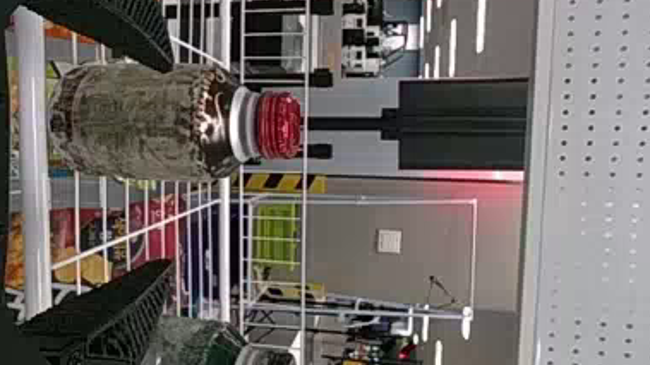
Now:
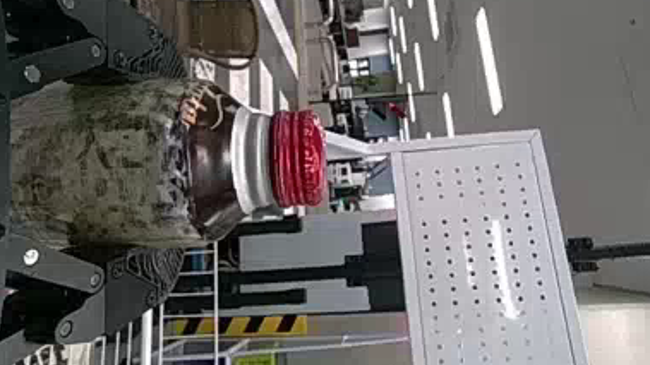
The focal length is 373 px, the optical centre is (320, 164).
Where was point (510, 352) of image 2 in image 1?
[645, 136]
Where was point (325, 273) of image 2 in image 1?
[360, 125]
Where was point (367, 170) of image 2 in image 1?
[382, 57]
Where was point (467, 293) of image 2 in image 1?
[609, 71]
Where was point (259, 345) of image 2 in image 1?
[280, 197]
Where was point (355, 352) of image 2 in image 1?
[371, 209]
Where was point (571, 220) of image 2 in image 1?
hidden
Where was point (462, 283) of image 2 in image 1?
[605, 59]
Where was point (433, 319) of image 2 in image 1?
[562, 97]
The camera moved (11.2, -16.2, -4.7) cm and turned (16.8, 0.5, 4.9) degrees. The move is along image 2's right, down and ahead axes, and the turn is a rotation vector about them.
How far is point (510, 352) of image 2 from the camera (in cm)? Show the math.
Same point in image 1: (645, 136)
Lens distortion: small
With the camera's turn undone = (645, 136) rotated by (-16.8, -0.5, -4.9) degrees = (644, 218)
Parallax in x = 644 − 510 = 134 px
Pixels from centre = 644 − 320 = 324 px
Depth = (focal length × move right − pixels from centre × move ahead) ÷ parallax = (373 × 11.2 − 324 × (-4.7)) ÷ 134 = (4177.6 − (-1522.8)) ÷ 134 = 5700.4 ÷ 134 = 42.5 cm
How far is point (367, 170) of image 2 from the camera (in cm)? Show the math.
Same point in image 1: (382, 57)
Lens distortion: small
With the camera's turn undone = (382, 57) rotated by (-16.8, -0.5, -4.9) degrees = (372, 165)
Parallax in x = 372 − 367 = 5 px, too small to triangulate
Depth ≈ 860.0 cm
